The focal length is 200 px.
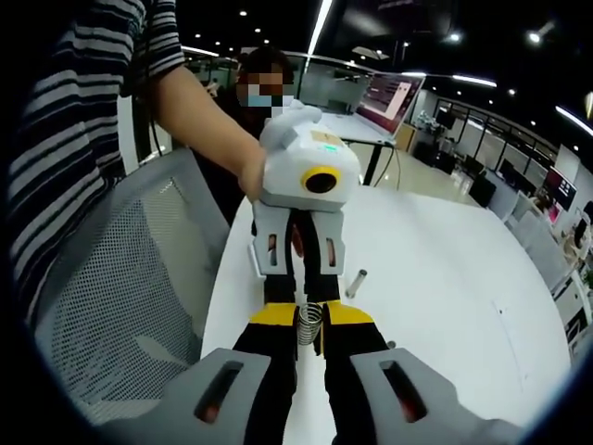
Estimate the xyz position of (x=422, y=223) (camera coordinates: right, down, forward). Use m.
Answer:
(0.328, 0.013, 0.476)

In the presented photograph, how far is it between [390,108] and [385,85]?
0.133m

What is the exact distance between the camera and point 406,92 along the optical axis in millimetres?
460

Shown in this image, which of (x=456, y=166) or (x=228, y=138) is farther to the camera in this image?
(x=456, y=166)

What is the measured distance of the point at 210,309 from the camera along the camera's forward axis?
22.3 cm

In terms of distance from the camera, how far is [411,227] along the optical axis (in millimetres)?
453

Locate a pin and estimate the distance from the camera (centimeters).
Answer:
(355,283), 25.2 centimeters

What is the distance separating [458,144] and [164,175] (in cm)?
578.1

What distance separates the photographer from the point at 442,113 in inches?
143.05

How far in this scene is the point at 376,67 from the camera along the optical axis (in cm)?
401.5

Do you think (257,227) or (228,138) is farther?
(228,138)

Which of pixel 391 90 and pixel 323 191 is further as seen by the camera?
pixel 391 90

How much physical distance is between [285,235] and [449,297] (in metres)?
0.355

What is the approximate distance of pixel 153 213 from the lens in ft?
0.629

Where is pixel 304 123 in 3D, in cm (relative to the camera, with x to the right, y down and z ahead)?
(0.0, -7.4, 14.1)

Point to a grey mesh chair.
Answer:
(120, 306)

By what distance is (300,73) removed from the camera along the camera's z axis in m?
4.365

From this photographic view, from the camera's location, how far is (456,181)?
381.0 centimetres

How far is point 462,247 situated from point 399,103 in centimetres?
47.5

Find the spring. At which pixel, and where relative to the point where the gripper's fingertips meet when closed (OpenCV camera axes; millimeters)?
[311,325], offset (1, 8, -11)
